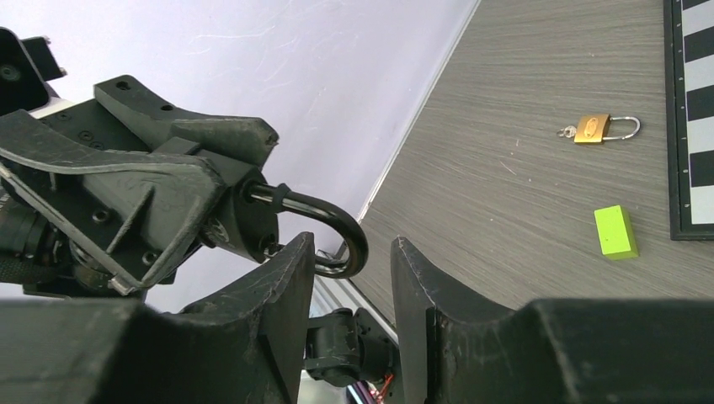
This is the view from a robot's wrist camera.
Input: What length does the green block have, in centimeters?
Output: Looks like 5.2 centimetres.
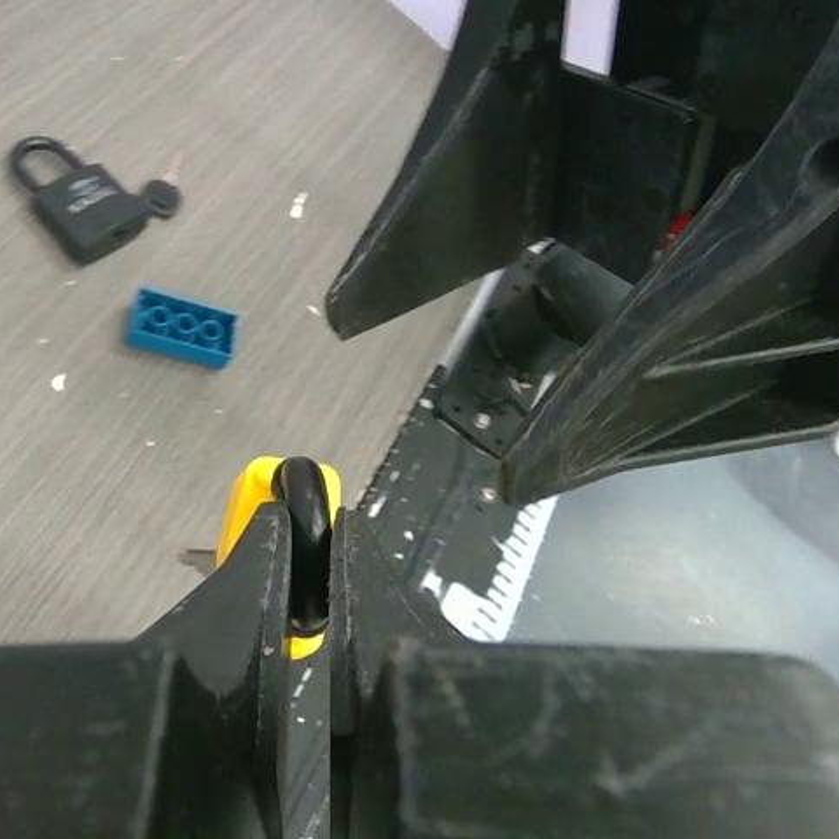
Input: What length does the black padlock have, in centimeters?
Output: Looks like 9.3 centimetres.
